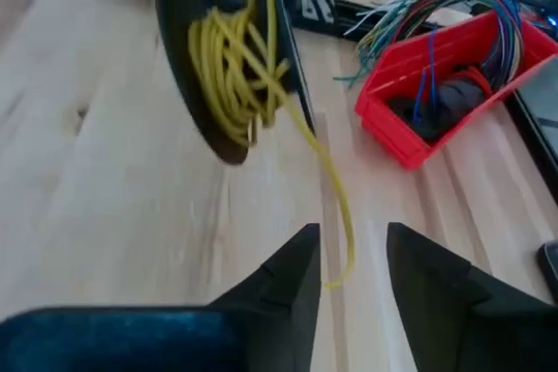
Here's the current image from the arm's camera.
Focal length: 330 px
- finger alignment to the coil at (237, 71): left: 1.5 inches, then up: 2.0 inches
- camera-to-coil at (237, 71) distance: 4.2 inches
